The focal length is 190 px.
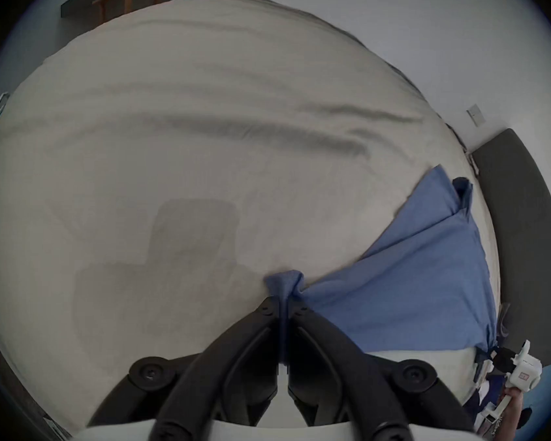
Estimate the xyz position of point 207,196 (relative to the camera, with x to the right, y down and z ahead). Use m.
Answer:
(-0.045, -0.016, 0.115)

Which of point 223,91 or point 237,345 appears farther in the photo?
point 223,91

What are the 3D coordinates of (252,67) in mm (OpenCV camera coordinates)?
(-31, -191, 179)

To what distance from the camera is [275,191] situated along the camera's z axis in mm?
132

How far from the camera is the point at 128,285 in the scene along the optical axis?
8.1cm

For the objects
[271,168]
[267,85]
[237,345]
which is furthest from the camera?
[267,85]

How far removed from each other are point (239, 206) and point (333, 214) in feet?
0.243

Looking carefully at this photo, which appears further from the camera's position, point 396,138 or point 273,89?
point 396,138

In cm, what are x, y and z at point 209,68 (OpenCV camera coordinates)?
(-7.7, -17.1, 15.6)

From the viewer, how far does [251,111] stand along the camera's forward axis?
14.9 centimetres

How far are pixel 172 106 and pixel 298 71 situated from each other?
190mm

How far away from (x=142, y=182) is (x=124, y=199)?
0.055 feet

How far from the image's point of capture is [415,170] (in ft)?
0.773

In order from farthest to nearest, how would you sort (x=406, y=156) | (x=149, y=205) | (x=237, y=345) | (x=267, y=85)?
1. (x=406, y=156)
2. (x=267, y=85)
3. (x=149, y=205)
4. (x=237, y=345)

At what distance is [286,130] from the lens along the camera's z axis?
0.154 meters

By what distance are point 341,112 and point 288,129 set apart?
0.346ft

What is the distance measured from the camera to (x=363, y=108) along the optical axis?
0.776 feet

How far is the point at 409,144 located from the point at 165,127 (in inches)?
14.59

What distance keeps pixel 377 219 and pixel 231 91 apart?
0.190m

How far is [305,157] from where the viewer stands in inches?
5.92

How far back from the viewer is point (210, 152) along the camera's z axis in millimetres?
124

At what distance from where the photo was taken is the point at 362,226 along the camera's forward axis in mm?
153
